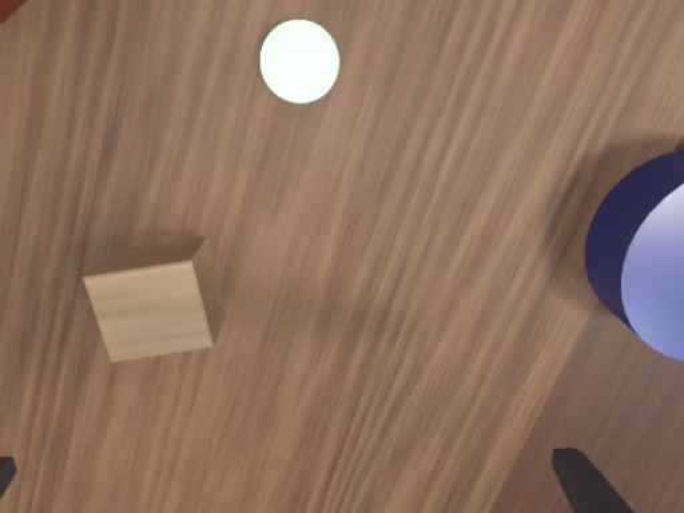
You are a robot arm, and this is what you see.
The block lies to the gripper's left.
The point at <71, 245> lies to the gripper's left.
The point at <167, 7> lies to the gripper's left.
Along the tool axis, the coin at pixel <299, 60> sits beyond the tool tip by 47 millimetres.
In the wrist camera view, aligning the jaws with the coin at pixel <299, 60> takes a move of 2 millimetres to the right and 75 millimetres up.
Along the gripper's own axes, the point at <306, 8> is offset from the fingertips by 4 millimetres to the right, 86 millimetres up and 50 millimetres forward.
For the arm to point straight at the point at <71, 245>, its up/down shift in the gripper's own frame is 29 millimetres up.
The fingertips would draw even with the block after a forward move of 28 millimetres.
